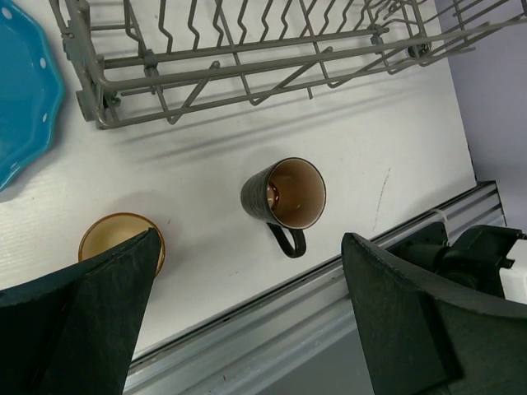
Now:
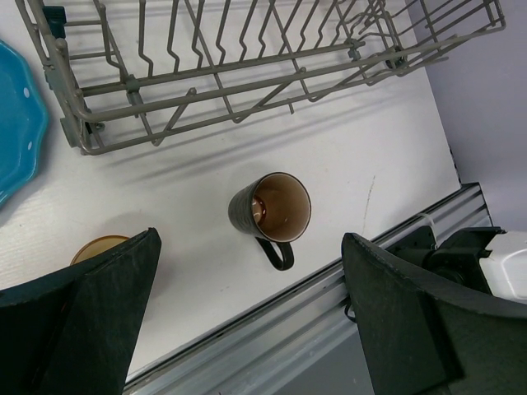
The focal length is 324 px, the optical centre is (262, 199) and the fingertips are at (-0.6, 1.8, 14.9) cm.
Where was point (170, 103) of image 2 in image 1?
[191, 75]
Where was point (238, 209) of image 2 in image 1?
[252, 193]
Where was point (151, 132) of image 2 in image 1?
[167, 109]
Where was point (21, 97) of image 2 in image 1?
[38, 67]
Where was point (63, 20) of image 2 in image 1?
out of view
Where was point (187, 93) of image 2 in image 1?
[210, 66]
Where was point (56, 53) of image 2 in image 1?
[78, 15]
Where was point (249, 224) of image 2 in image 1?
[262, 209]
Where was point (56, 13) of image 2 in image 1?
out of view
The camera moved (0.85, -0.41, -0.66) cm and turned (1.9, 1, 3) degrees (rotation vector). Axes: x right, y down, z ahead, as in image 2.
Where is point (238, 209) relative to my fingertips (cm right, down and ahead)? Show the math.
Match in image 1: (252, 193)
Lens distortion: small
With the camera's turn undone = (252, 193) rotated by (-1.9, -1, -3) degrees = (246, 204)
Parallax in x = 246 - 238 = 8 px, too small to triangulate
Depth ~ 33.4 cm
Right of the camera = (x - centre x) * depth / focal length = (238 - 262) * 33.4 / 324 = -2.5 cm
Down from the camera = (y - centre y) * depth / focal length = (209 - 199) * 33.4 / 324 = 1.0 cm
From the fingertips = (right, down, depth) - fingertips = (-2.5, 1.0, 33.4) - (-0.6, 1.8, 14.9) = (-1.9, -0.8, 18.5) cm
Between the fingers? no
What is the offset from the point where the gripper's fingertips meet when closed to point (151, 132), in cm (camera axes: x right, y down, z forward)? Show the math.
Match in image 1: (167, 109)
Lens distortion: small
With the camera's turn undone = (167, 109) rotated by (-1.9, -1, -3) degrees = (157, 125)
Parallax in y = 125 - 132 = -7 px, too small to triangulate
Depth ~ 31.5 cm
Right of the camera = (x - centre x) * depth / focal length = (151 - 262) * 31.5 / 324 = -10.8 cm
Down from the camera = (y - centre y) * depth / focal length = (132 - 199) * 31.5 / 324 = -6.5 cm
From the fingertips = (right, down, depth) - fingertips = (-10.8, -6.5, 31.5) - (-0.6, 1.8, 14.9) = (-10.2, -8.3, 16.6) cm
Between the fingers? no
